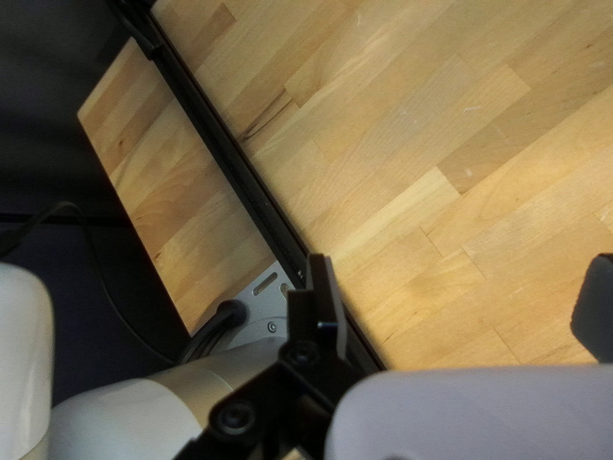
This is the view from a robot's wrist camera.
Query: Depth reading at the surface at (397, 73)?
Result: 34.6cm
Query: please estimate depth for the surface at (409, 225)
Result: 33.9cm
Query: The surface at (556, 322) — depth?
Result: 29.5cm
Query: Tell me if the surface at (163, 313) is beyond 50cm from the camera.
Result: Yep
